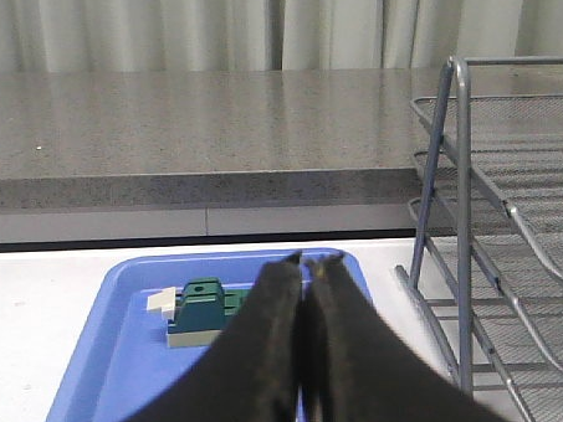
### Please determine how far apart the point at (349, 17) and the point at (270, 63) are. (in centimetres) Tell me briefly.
Measured in 3D, the distance from the point at (349, 17) to the point at (270, 63) is 18.6 centimeters.

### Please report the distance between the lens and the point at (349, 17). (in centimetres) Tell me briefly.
Seen from the camera, the point at (349, 17) lies at a depth of 119.8 centimeters.

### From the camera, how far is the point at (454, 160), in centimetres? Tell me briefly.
The point at (454, 160) is at a depth of 50.0 centimeters.

